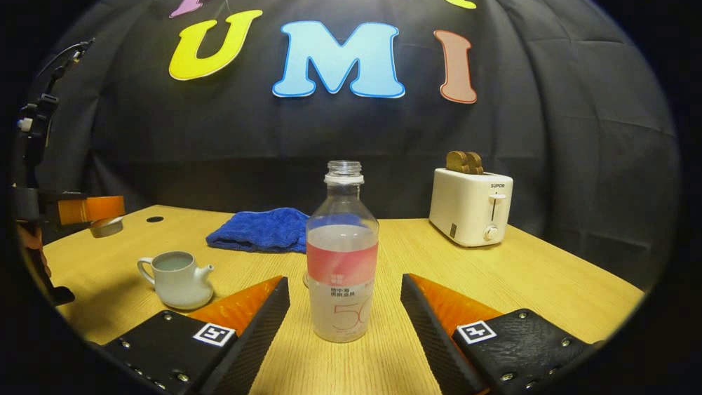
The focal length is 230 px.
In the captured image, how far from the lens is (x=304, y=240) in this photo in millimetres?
403

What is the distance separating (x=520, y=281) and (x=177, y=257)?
50.1 cm

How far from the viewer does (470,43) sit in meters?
0.516

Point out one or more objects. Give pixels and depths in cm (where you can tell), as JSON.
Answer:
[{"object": "white teapot", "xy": [178, 280], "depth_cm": 18.0}, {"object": "white toaster", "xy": [470, 205], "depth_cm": 39.0}, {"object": "folded blue towel", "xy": [259, 231], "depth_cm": 40.9}, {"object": "lid", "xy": [105, 226]}, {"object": "wooden table", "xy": [525, 283]}, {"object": "uncapped water bottle", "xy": [342, 262]}]

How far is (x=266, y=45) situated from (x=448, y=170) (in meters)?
0.636

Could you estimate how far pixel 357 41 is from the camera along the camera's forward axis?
1.608ft

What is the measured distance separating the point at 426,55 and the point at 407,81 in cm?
13.6

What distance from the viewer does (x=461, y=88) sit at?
555 millimetres

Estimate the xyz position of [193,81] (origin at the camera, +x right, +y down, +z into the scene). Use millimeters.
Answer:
(-489, -397, 473)

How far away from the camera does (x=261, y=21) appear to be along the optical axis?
442 mm

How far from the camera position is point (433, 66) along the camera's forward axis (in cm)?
52.9

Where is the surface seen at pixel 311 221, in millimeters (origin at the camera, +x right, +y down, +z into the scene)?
(-29, 20, 164)

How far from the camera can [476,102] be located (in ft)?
1.870

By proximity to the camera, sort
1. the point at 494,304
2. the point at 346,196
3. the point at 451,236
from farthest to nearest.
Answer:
the point at 451,236 > the point at 494,304 > the point at 346,196

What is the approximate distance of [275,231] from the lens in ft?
1.334

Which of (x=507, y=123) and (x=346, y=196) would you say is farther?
(x=507, y=123)

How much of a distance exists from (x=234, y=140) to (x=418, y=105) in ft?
1.734
